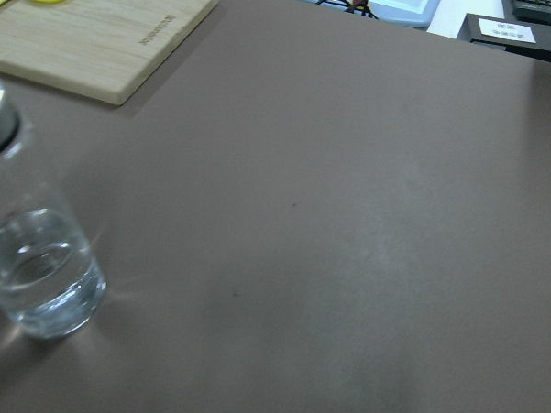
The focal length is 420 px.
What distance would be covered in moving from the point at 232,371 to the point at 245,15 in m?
0.453

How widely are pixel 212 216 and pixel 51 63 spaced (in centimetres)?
25.5

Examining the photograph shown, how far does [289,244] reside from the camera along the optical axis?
340 mm

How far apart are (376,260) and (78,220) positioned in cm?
24.1

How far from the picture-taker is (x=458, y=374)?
28.4 cm

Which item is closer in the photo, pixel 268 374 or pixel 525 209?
pixel 268 374

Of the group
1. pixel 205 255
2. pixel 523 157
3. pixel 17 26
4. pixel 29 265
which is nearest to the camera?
pixel 29 265

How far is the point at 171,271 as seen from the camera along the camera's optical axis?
1.047 ft

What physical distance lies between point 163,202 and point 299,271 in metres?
0.129

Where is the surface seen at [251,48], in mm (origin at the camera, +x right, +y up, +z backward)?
(-28, 189, -506)

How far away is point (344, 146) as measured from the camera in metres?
0.412

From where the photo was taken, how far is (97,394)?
26.5cm

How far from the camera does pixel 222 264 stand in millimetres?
325

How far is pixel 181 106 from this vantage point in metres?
0.435

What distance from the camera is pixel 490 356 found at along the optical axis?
29.2cm

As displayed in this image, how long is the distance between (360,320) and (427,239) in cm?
9.7

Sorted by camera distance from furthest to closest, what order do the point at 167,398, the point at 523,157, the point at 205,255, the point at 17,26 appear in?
the point at 17,26 > the point at 523,157 > the point at 205,255 > the point at 167,398

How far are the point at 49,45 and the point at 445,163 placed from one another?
43.4cm

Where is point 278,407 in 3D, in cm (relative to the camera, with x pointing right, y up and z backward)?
(0.2, -12.6, -26.5)

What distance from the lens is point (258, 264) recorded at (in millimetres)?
327

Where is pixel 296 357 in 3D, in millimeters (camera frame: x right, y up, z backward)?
(14, -101, -285)

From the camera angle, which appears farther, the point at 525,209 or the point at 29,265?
the point at 525,209

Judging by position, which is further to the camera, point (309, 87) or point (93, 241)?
point (309, 87)
